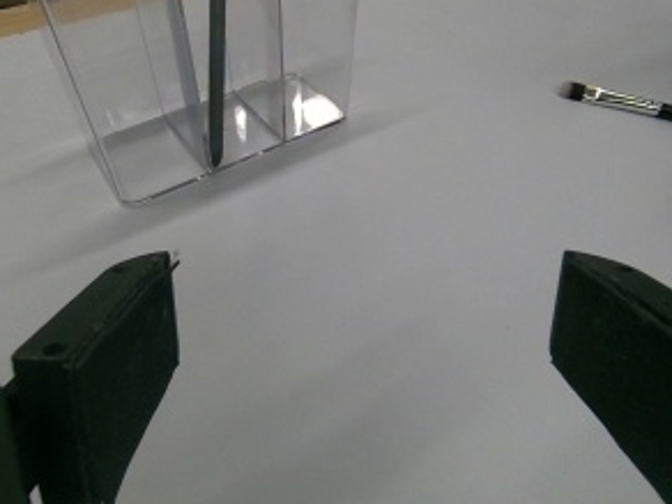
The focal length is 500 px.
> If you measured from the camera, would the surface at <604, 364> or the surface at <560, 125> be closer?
The surface at <604, 364>
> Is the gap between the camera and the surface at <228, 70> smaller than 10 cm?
No
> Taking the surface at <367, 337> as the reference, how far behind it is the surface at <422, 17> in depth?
Around 16.9 cm
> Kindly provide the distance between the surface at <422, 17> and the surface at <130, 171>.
Around 24.7 cm
